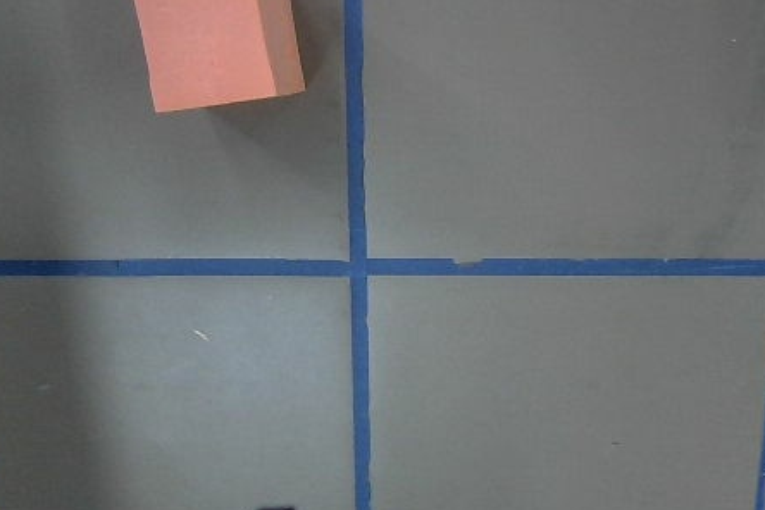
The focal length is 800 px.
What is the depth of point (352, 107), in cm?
43.7
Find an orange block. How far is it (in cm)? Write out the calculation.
Pixel: (219, 37)
Opposite edges: (144, 47), (294, 22)
Span in the image = sqrt((294 - 144)**2 + (47 - 22)**2) = 152 px
Physical span ~ 7.7 cm
Depth = focal length * physical span / span in the image = 800 * 7.7 / 152 = 40.5 cm
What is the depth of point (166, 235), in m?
0.454
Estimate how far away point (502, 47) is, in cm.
42.8
